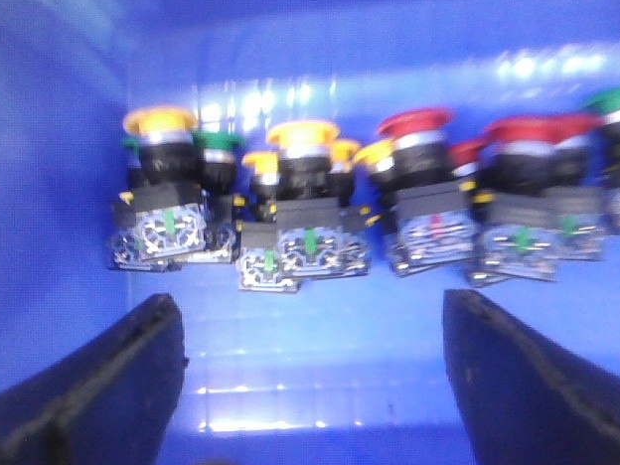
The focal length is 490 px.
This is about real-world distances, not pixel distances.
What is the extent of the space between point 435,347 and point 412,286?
0.119 feet

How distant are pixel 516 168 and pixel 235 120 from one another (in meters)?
0.167

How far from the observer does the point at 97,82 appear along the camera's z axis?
280 mm

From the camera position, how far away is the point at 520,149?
0.232 meters

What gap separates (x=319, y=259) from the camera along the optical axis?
0.238m

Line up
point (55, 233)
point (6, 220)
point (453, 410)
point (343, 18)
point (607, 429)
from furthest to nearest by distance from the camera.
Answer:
point (343, 18) > point (453, 410) > point (55, 233) > point (6, 220) > point (607, 429)

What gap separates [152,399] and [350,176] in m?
0.194

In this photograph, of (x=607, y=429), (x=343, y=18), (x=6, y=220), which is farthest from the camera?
(x=343, y=18)

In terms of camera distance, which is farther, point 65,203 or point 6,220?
point 65,203

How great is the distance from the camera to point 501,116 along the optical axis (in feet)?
0.935

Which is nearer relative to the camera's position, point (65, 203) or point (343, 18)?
point (65, 203)

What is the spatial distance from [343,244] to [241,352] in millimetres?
95

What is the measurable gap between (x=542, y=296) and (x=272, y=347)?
0.157 metres

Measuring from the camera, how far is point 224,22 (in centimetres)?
30.9

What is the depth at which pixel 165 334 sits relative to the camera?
10.0 cm

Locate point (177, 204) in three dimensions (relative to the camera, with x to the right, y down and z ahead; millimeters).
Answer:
(-66, -14, 244)

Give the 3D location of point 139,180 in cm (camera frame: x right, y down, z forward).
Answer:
(-9.3, -2.9, 26.7)

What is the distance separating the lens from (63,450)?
0.064m

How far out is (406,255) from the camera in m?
0.240

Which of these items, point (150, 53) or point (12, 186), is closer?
point (12, 186)

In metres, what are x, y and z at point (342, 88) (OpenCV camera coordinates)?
(0.020, -0.089, 0.300)

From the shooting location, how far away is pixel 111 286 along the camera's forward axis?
0.283 meters

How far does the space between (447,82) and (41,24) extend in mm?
221
